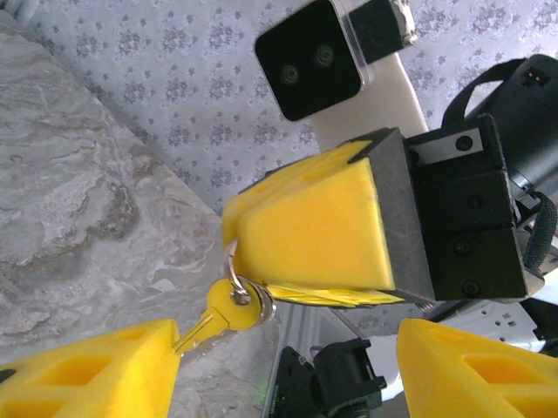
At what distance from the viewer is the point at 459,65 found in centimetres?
56.1

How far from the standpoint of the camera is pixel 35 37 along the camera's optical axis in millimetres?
640

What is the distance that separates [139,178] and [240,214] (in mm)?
525

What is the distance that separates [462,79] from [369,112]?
51.6 cm

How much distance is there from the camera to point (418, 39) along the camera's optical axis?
55.6 centimetres

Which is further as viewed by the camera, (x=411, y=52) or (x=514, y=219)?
(x=411, y=52)

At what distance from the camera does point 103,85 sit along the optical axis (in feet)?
2.163

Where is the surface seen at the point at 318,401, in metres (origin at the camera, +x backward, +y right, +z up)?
(-0.421, 0.044, -0.238)

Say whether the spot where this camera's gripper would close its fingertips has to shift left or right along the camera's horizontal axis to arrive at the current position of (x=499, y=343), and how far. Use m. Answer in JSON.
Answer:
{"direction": "right", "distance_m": 0.046}

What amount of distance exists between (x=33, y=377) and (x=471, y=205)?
0.134m

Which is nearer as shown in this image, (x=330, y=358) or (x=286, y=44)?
(x=286, y=44)

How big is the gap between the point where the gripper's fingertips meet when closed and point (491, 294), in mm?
75

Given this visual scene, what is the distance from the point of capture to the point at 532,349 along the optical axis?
14.89 inches

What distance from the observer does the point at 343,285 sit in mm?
83

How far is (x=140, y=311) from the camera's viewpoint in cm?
40.3

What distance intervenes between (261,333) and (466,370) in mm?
507

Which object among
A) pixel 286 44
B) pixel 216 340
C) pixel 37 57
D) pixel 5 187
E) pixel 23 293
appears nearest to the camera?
pixel 286 44

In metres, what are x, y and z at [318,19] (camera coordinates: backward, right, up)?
(-0.136, 0.014, 0.076)

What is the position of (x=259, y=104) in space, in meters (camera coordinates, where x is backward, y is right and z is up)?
(-0.632, -0.044, 0.195)

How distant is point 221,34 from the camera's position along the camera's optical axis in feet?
1.954

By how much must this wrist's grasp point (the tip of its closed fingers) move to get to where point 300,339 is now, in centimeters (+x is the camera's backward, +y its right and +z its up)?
(-50.9, 2.9, -19.4)

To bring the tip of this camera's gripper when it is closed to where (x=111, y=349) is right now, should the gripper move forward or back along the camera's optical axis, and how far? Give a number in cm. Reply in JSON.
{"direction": "back", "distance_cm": 2.1}

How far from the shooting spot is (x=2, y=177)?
37.9 cm

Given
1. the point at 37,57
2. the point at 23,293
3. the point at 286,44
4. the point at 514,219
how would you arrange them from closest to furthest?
the point at 514,219 → the point at 286,44 → the point at 23,293 → the point at 37,57

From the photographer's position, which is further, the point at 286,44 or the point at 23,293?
the point at 23,293

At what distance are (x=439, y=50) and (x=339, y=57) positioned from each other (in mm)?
519

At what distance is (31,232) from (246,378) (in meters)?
0.313
